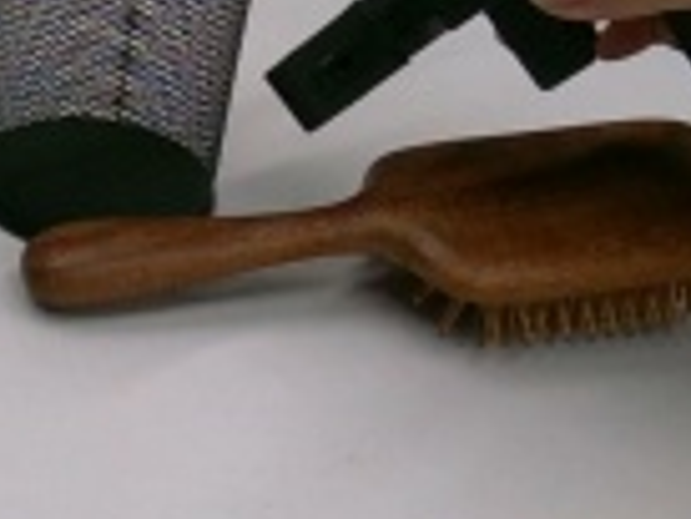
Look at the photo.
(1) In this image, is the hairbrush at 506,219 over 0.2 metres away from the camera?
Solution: yes
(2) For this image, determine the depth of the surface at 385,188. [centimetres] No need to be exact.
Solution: Estimated at 34 centimetres.
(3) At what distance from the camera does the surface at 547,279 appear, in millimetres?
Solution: 327 millimetres.
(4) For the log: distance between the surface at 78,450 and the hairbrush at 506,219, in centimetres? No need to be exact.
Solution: About 15 centimetres apart.
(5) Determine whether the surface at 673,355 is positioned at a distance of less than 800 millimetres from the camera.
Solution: yes
